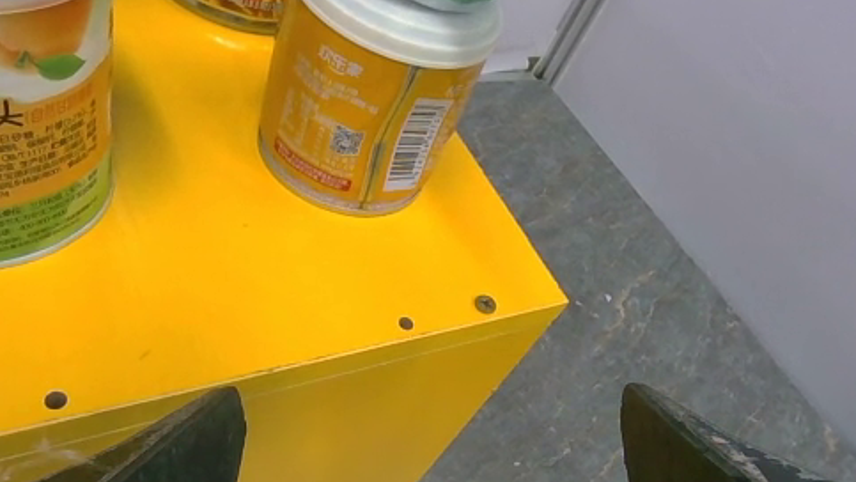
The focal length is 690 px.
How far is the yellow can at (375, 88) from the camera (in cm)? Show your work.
Real span ≈ 6.2 cm
Edges: (274, 46), (458, 122)
Apparent span = √((458 - 274)² + (122 - 46)²) = 199 px
Depth = focal length × real span / apparent span = 690 × 6.2 / 199 = 21.5 cm
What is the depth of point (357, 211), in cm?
24.1
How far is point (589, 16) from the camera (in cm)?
100.9
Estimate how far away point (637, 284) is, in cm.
84.4
